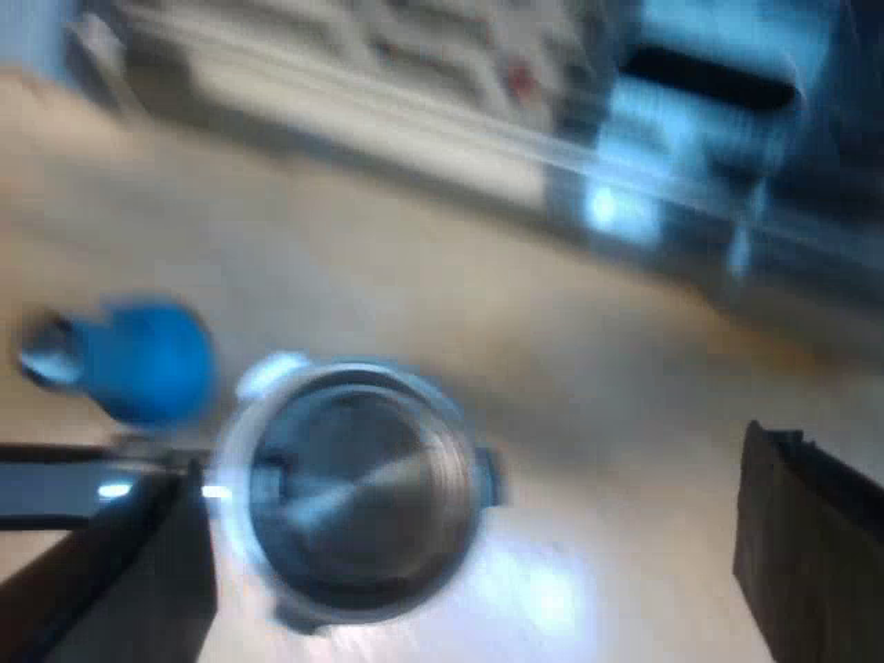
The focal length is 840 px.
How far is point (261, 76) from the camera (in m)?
0.289
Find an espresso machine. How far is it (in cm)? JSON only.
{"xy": [691, 125], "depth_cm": 26.0}
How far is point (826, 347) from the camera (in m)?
0.301
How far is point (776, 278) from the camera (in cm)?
25.8
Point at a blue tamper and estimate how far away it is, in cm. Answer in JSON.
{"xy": [145, 362], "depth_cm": 30.6}
